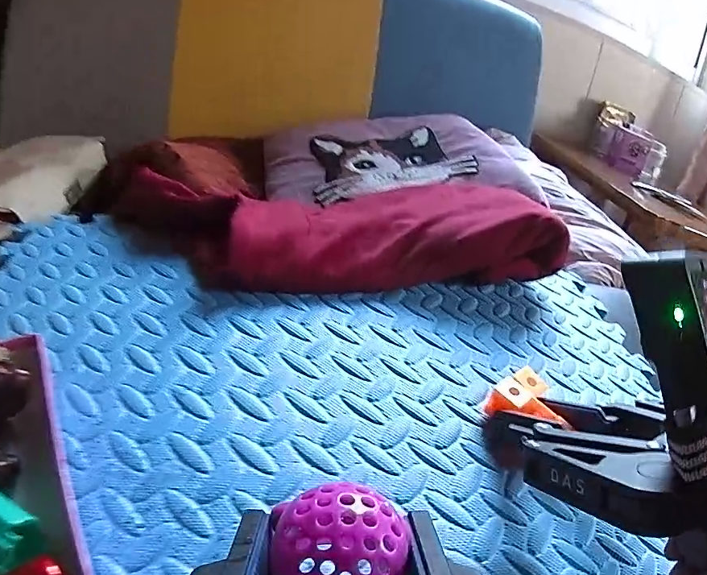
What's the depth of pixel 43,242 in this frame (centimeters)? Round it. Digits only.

38

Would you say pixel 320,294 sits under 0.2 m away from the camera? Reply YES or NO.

NO

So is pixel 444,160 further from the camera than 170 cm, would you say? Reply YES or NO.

NO

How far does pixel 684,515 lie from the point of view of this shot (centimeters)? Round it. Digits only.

13

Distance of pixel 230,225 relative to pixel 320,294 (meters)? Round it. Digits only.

0.08

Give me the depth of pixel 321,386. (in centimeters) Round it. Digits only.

28

